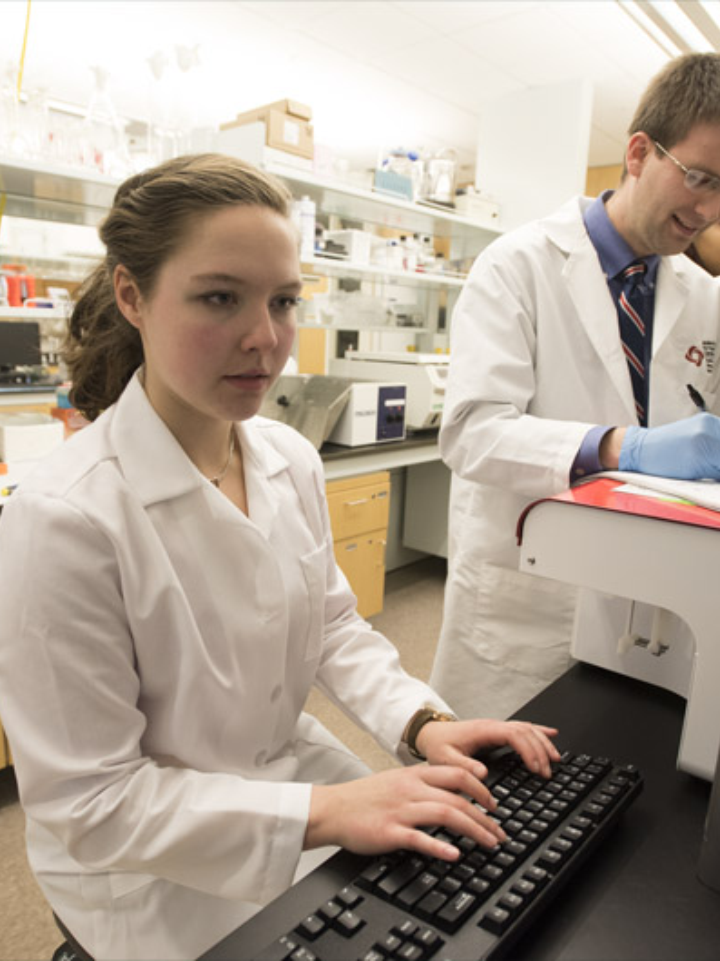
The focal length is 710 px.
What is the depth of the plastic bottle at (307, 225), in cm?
291.6
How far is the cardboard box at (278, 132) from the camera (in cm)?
282.2
